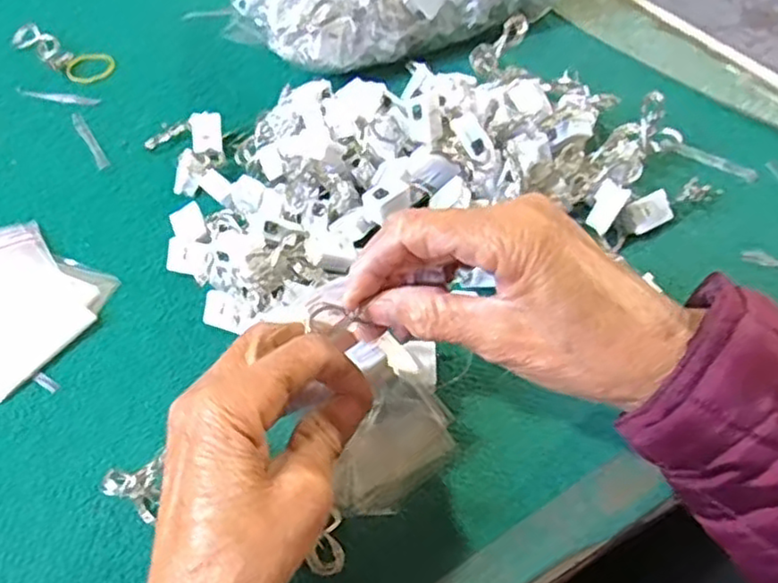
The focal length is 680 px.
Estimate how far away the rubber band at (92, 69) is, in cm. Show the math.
Edge pixels: (63, 71), (116, 67)
Real size: about 4.3 cm
Size in pixels = sqrt((116 - 63)^2 + (71 - 67)^2) = 53 px
Depth = focal length * real size / size in pixels = 680 * 4.3 / 53 = 55.2 cm
